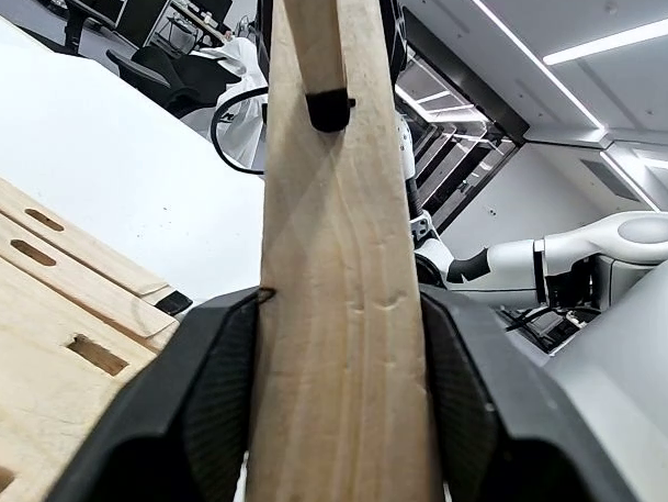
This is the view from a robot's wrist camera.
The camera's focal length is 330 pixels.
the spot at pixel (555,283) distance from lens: 34.0 centimeters
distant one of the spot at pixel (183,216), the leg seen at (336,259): The spot at pixel (183,216)
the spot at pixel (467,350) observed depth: 6.0 centimeters
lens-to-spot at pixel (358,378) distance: 7.2 centimeters
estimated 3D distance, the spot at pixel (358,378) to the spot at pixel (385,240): 3.5 centimeters
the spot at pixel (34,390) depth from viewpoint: 17.4 centimeters
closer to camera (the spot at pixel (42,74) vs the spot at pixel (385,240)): The spot at pixel (385,240)
